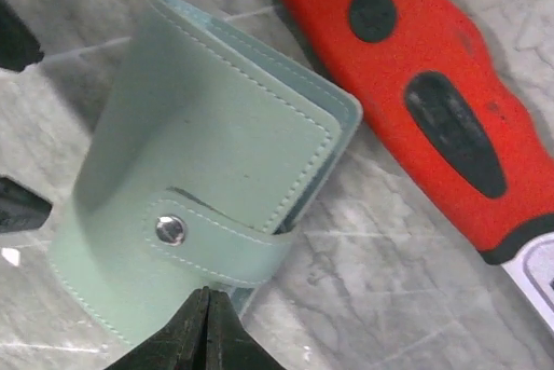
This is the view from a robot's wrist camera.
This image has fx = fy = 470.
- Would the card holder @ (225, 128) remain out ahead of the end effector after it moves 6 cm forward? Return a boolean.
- False
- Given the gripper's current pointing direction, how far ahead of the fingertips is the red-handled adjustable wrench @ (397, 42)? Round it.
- About 4 cm
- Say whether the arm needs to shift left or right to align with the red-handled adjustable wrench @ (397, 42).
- Right
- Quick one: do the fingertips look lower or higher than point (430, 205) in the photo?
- Lower
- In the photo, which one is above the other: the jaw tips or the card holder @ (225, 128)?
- The card holder @ (225, 128)
